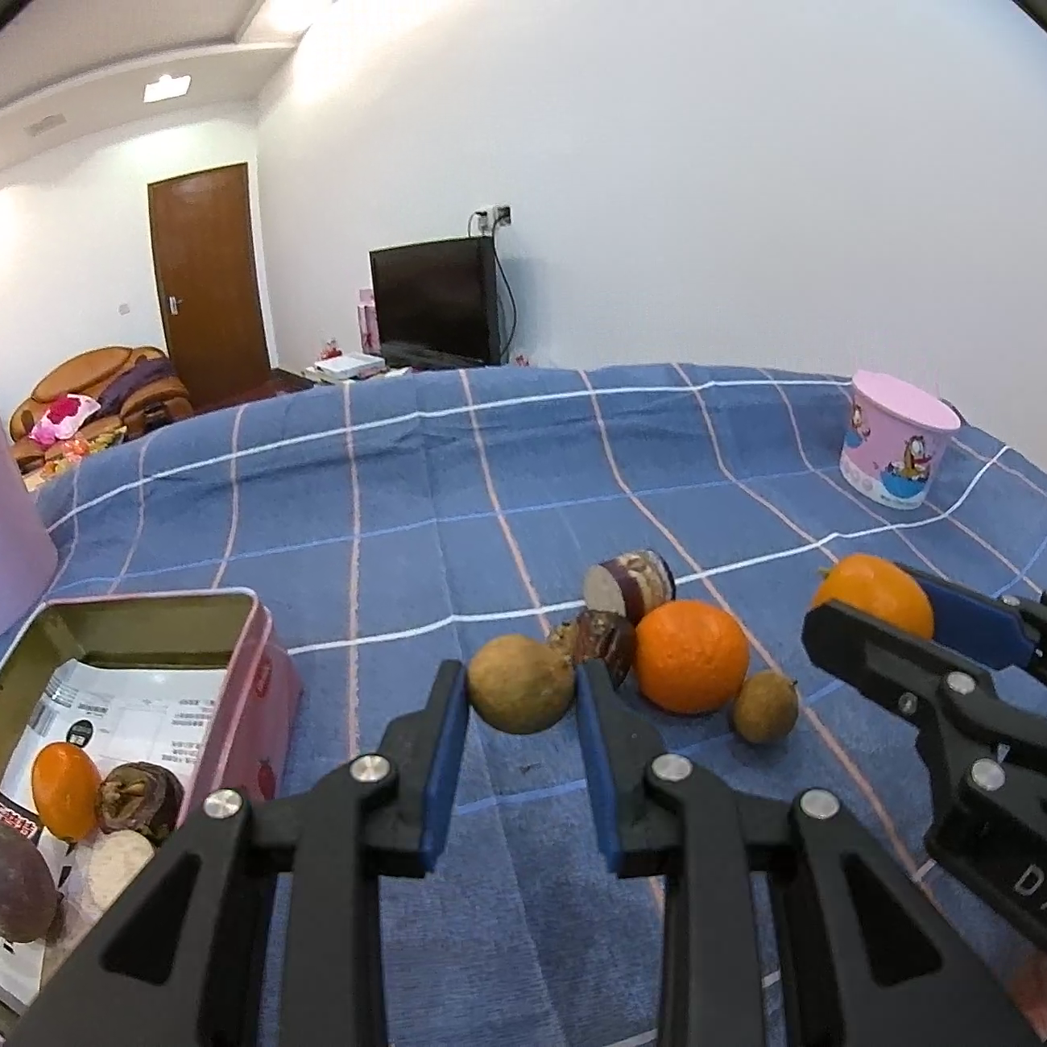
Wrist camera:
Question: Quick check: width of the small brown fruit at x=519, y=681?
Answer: 2.6 centimeters

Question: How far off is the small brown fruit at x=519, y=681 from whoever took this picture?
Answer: 11.0 centimeters

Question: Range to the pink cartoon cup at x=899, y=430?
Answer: 27.7 centimeters

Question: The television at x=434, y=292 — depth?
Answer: 157.1 centimeters

